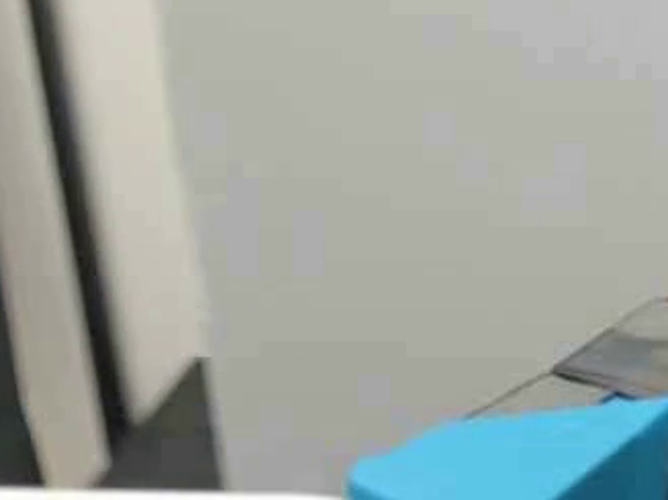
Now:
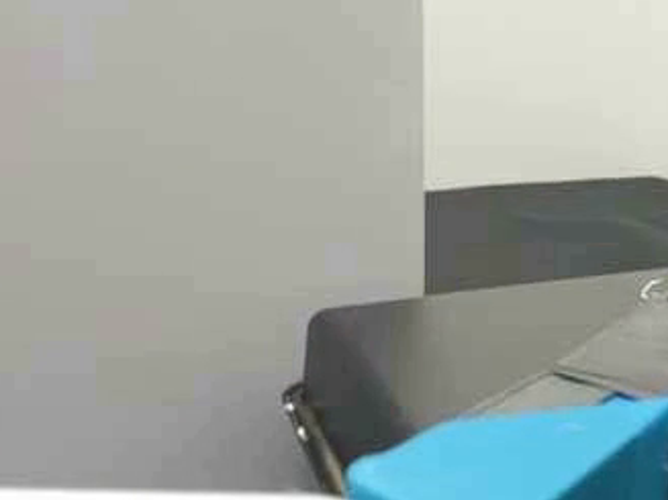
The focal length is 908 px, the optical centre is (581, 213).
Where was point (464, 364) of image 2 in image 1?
out of view
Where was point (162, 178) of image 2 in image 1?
[583, 328]
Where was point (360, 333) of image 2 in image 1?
out of view
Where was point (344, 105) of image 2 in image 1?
out of view
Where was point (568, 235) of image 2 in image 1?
out of view
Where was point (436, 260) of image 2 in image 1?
out of view
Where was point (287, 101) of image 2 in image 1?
out of view
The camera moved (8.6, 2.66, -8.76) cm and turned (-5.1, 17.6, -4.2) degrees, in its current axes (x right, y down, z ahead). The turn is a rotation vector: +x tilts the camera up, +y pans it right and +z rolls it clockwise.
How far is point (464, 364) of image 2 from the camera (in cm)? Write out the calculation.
Match in image 1: out of view, so can't triangulate
Depth ≈ 40.2 cm
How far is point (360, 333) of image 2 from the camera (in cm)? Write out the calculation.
Match in image 1: out of view, so can't triangulate
Depth ≈ 43.1 cm
